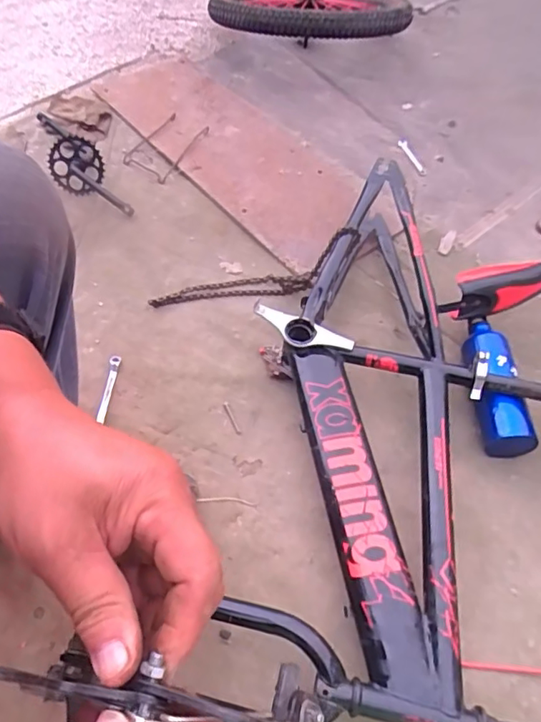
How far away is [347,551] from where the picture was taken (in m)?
0.677

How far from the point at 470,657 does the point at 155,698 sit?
605 millimetres

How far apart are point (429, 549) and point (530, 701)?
0.206m

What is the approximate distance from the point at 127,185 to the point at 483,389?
2.549 ft

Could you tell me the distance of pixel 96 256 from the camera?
1027 millimetres

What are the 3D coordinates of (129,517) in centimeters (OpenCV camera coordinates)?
(-5.8, 6.4, 22.1)

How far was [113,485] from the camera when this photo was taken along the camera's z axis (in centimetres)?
22.2

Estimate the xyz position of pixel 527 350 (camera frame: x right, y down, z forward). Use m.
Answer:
(0.414, -0.016, 0.936)

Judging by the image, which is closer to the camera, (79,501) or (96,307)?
(79,501)

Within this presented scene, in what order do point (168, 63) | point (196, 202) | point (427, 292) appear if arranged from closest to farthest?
point (427, 292)
point (196, 202)
point (168, 63)

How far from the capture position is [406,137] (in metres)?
1.194

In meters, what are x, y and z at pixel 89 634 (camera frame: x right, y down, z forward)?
(-0.071, 0.107, 0.208)

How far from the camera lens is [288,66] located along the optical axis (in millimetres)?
1362

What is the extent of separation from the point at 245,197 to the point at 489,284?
0.474 meters

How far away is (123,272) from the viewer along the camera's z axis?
0.996 meters

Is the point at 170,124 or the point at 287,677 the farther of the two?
the point at 170,124

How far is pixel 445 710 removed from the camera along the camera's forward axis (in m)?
0.589

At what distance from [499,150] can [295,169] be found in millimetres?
443

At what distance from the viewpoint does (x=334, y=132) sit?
118.1 cm

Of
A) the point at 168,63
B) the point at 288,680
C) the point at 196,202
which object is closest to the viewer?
the point at 288,680

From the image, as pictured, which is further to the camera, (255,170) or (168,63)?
(168,63)

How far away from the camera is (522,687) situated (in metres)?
0.669

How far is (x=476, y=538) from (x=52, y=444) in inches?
26.93
